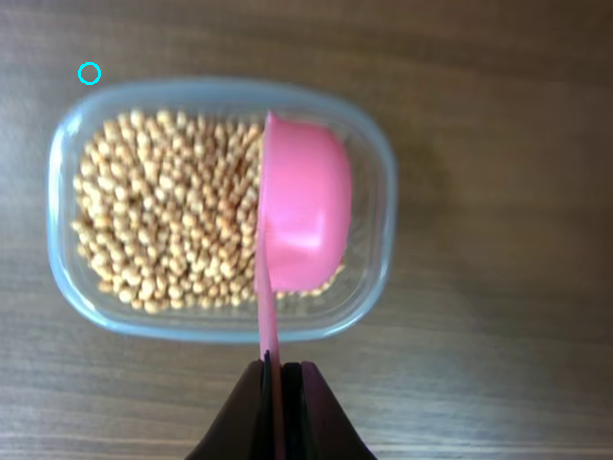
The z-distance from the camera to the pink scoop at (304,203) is 13.8 cm.
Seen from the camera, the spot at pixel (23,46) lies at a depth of 23.5 cm.
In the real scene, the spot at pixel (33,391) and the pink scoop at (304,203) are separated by 24.3 cm, point to point.
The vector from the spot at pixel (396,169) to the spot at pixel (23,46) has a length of 23.9 cm.
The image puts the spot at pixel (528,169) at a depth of 28.1 cm.
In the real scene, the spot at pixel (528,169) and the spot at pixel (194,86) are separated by 22.1 cm, point to point.
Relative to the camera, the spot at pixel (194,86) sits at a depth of 18.2 cm.
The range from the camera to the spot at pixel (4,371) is 25.5 cm.
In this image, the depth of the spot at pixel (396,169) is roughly 27.0 cm.
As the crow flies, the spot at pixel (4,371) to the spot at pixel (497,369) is 33.1 cm.
